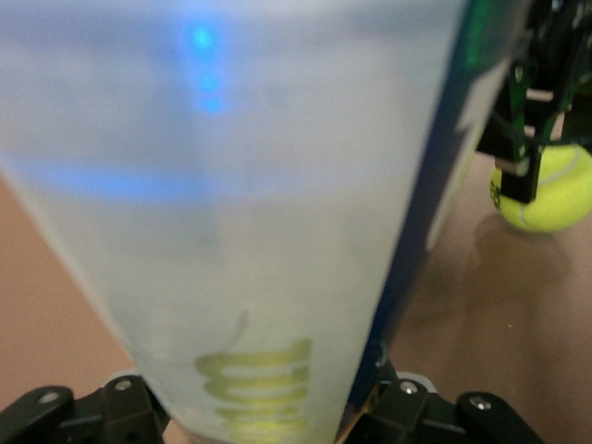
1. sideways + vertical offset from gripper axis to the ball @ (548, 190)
175 millimeters to the right / 79 millimeters up
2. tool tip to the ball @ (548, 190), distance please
208 millimeters
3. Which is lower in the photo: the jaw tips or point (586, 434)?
point (586, 434)
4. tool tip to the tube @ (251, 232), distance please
128 millimeters
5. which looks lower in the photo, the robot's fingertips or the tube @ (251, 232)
the robot's fingertips
